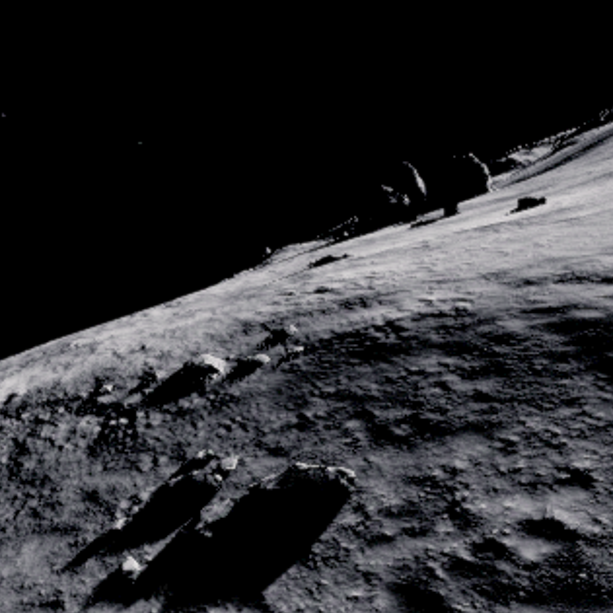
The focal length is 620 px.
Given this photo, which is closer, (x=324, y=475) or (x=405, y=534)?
(x=405, y=534)

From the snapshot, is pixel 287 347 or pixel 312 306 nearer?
pixel 287 347

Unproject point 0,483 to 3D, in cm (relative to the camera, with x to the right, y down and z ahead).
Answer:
(-747, 439, 1495)

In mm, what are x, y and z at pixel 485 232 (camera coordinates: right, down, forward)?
(8295, -3293, 29124)

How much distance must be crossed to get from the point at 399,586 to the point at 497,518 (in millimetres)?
1683

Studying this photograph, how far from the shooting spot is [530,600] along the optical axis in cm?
691

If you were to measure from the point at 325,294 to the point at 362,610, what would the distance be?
15797 mm

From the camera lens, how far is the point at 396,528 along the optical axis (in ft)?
29.3

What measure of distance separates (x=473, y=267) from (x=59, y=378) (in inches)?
621

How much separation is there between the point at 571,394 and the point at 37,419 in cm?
1546

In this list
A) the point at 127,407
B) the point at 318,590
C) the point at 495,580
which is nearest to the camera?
the point at 495,580

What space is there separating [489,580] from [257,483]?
14.9 feet

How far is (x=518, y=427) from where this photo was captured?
10.4 m

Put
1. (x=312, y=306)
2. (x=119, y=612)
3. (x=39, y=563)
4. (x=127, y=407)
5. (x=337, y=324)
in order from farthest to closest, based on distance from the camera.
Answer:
(x=312, y=306), (x=337, y=324), (x=127, y=407), (x=39, y=563), (x=119, y=612)

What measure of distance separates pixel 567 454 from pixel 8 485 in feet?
41.1

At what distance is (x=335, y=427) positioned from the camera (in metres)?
12.7

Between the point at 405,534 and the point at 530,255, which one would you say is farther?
the point at 530,255

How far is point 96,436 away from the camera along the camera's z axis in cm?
1616

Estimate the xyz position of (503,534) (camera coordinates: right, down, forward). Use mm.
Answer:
(2605, 3042, 8073)

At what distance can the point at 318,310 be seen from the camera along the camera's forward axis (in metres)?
21.0

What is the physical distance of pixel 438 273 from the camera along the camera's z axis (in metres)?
21.1

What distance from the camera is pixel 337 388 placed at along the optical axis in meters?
14.4

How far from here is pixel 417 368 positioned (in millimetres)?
14024
